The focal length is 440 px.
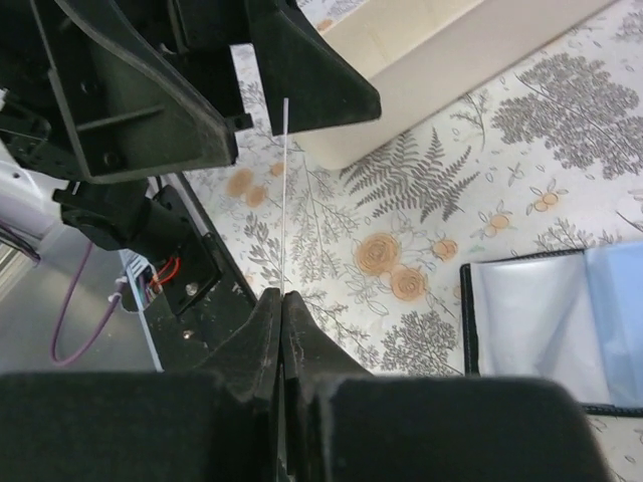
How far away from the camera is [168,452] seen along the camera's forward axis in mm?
29

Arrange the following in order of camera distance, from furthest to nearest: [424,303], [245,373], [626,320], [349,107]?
[424,303]
[626,320]
[349,107]
[245,373]

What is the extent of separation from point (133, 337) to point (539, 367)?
0.413 meters

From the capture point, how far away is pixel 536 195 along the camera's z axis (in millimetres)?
333

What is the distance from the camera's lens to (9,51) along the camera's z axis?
0.225m

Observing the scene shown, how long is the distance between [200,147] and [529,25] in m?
0.333

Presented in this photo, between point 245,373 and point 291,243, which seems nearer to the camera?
point 245,373

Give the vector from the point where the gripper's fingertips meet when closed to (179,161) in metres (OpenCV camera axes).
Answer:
(-0.040, -0.050, 0.010)

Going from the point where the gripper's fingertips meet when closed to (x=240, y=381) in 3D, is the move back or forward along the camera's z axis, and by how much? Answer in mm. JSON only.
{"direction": "back", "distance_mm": 77}

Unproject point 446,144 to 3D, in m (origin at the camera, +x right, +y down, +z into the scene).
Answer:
(0.109, -0.085, 0.392)

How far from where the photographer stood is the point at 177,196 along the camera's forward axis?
1.826 feet

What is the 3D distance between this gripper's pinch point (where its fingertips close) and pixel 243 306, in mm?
288

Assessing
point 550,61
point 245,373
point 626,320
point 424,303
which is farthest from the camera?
point 550,61

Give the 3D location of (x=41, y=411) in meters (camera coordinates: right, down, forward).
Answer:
(-0.021, 0.013, 0.030)

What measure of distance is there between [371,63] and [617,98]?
0.221m

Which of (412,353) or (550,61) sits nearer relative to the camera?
(412,353)

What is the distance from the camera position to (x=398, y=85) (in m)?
0.375

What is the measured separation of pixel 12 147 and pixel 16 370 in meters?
0.446

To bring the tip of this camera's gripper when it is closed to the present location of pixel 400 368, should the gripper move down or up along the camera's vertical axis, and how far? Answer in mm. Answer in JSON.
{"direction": "down", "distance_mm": 74}

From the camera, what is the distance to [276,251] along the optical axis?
1.436 feet

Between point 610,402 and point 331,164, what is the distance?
28.4 centimetres

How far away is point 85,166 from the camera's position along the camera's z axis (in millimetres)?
176

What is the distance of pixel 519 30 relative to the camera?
365 millimetres

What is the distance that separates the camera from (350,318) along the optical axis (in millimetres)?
364

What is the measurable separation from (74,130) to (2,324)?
686 millimetres

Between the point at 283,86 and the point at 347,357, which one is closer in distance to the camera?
the point at 347,357

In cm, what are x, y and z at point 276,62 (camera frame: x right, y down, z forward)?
(-2.3, -9.2, 22.3)
